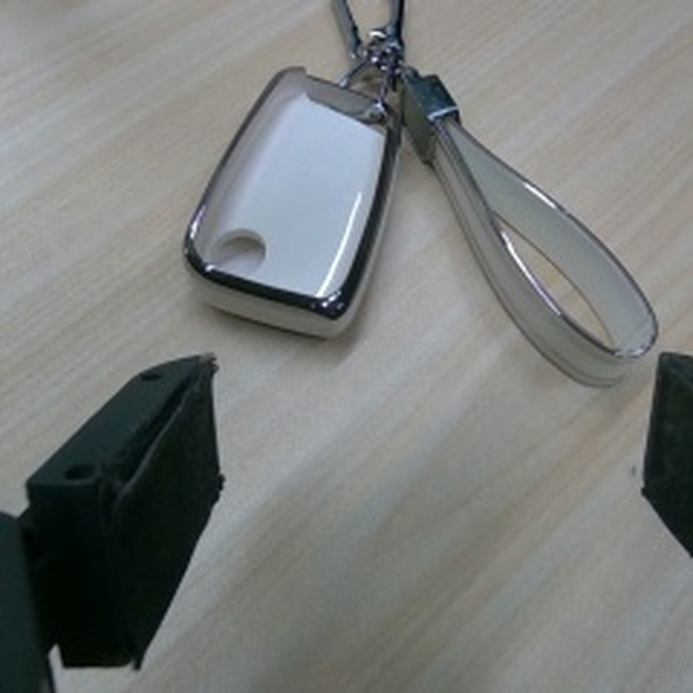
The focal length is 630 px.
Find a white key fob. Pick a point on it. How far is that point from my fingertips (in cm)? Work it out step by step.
Where the fingertips would meet: pixel (437, 388), depth ≈ 11.4 cm
White key fob: pixel (287, 220), depth ≈ 14.6 cm
Ahead = object depth - fingertip depth = 14.6 - 11.4 = 3.2 cm
Right of the fingertips ≈ -3.2 cm
Down from the fingertips ≈ -3.7 cm
Total distance = √(ahead² + right² + down²) = √(3.2² + (-3.2)² + (-3.7)²) = 5.8 cm
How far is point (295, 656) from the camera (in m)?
0.118
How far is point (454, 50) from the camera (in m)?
0.187
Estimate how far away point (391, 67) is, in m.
0.173
